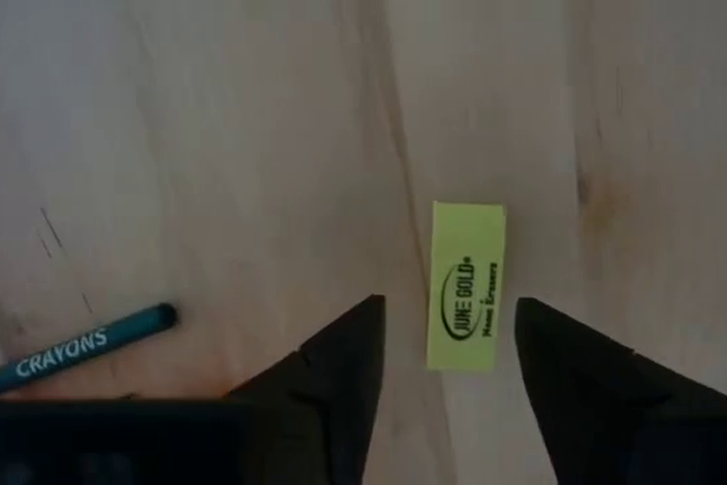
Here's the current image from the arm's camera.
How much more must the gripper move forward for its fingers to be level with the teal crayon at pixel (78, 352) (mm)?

15 mm

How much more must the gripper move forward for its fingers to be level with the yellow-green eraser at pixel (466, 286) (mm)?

20 mm

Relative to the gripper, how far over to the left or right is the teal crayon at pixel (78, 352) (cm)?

Left: 11.3 cm

